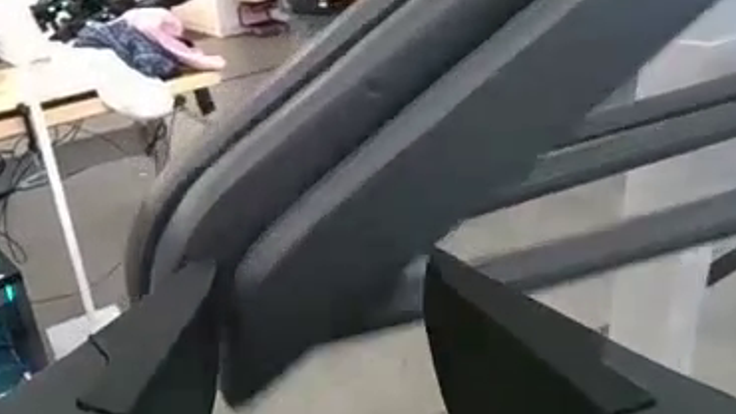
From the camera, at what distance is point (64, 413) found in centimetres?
5.6

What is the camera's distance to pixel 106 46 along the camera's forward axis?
74.12 inches

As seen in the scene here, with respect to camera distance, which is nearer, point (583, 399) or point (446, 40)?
point (583, 399)

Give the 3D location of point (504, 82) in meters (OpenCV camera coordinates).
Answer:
(0.023, -0.021, 0.113)

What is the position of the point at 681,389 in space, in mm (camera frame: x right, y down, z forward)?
(31, 18, 70)

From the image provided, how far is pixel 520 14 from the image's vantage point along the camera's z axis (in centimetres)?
11.7

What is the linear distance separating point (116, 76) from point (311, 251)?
1.917m

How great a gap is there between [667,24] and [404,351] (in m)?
1.920

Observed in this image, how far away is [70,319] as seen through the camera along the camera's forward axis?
212.0 centimetres

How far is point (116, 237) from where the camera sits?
2.601 m

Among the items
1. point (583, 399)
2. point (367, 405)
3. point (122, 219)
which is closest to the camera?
point (583, 399)

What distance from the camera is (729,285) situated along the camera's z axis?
2.224m

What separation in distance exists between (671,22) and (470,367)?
7.6cm

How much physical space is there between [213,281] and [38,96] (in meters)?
1.908

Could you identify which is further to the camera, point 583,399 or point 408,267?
point 408,267

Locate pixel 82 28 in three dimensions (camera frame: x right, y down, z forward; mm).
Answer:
(-914, -571, 1935)

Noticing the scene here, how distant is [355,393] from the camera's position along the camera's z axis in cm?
183.0

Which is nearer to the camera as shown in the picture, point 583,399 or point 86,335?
point 583,399

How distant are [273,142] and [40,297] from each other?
2.458m

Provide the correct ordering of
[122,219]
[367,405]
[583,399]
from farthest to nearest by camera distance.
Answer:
[122,219], [367,405], [583,399]

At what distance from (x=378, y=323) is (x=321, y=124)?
0.036 m

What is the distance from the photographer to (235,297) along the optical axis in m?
0.107

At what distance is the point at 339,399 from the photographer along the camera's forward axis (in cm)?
180.7
